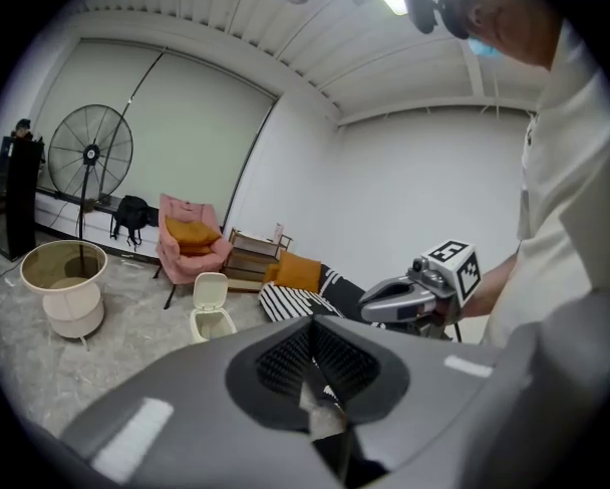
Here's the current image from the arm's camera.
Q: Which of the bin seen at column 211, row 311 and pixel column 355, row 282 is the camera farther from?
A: Pixel column 355, row 282.
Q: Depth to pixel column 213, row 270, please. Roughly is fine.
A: 1.3 metres, roughly.
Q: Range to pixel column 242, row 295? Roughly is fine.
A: Roughly 1.7 metres.
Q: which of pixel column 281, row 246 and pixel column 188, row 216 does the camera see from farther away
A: Probably pixel column 281, row 246.
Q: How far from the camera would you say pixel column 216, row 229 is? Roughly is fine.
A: It's roughly 1.6 metres from the lens.
